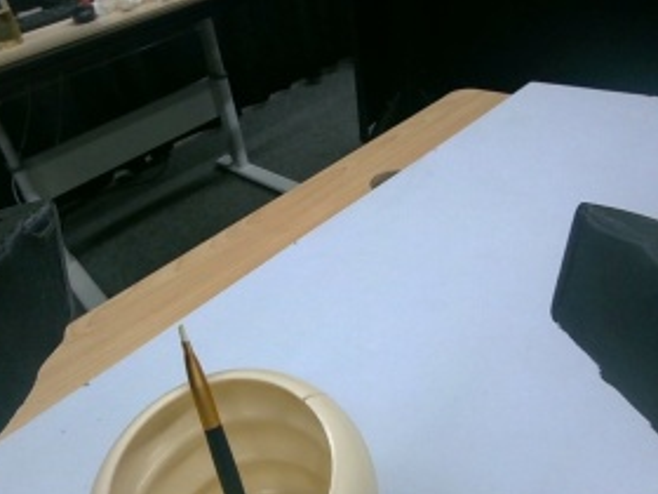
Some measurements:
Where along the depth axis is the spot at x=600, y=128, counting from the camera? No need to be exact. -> Depth: 54cm.
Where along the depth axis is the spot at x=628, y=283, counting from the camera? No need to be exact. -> Depth: 8cm.
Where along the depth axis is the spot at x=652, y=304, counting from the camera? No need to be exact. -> Depth: 8cm.
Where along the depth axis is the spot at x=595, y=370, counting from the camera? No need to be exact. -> Depth: 31cm.
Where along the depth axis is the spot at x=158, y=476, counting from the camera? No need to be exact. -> Depth: 21cm.
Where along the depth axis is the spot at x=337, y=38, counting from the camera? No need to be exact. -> Depth: 274cm.
